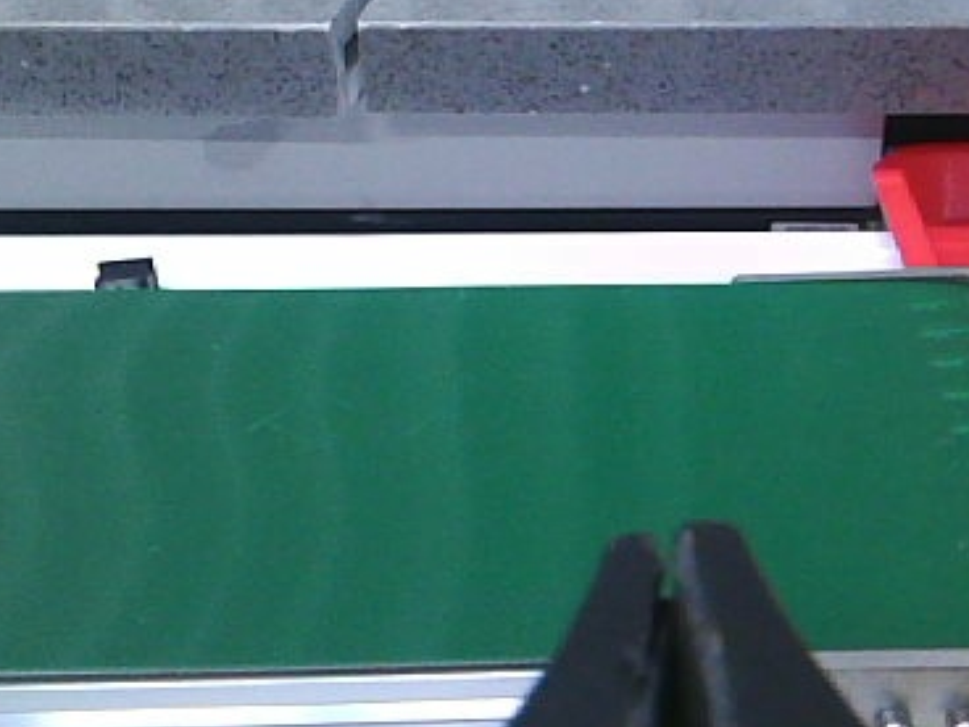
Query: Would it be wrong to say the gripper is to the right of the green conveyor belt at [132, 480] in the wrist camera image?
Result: no
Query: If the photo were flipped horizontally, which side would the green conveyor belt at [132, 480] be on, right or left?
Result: right
